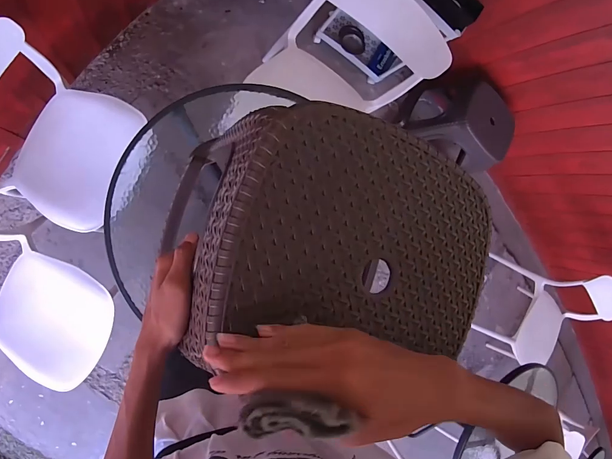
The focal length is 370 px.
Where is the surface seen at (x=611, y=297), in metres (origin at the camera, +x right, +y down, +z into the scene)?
(1.454, 0.253, 1.294)

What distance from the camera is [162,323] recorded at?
1.091 feet

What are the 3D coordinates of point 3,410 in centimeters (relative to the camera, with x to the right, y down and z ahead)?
(-136.1, 78.4, 111.8)

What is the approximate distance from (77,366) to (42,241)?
25.05 inches

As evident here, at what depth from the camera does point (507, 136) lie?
4.507ft

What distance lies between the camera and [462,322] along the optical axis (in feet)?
1.17

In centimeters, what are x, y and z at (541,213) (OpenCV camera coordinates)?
(136.2, -13.4, 184.2)

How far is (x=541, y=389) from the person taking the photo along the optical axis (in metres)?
1.15

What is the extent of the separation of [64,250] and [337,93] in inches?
44.71

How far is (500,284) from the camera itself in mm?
1989

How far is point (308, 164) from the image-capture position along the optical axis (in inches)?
11.67

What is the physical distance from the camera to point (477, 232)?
0.36 m

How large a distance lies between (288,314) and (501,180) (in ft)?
6.30

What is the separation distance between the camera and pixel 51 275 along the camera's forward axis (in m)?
0.83

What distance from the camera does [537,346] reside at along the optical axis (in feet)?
4.84

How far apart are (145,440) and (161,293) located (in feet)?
0.55
